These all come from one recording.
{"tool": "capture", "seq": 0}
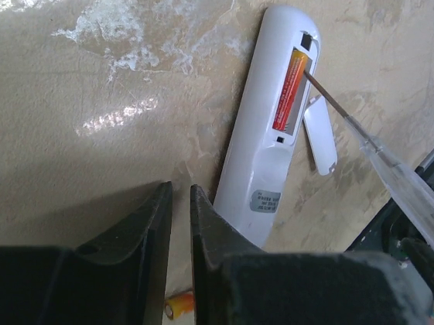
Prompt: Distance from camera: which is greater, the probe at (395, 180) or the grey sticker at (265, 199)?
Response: grey sticker

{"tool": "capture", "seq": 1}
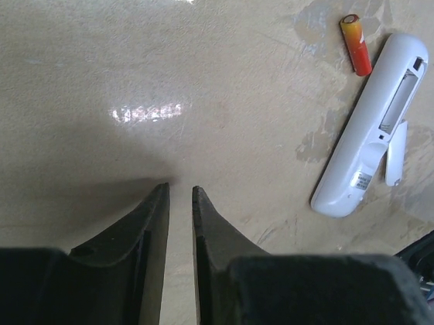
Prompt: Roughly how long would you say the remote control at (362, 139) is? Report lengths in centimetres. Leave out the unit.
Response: 14.0

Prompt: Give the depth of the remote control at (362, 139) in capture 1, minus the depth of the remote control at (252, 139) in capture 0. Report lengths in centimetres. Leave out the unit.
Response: 5.1

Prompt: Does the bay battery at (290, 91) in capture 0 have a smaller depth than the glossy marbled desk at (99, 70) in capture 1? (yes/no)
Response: No

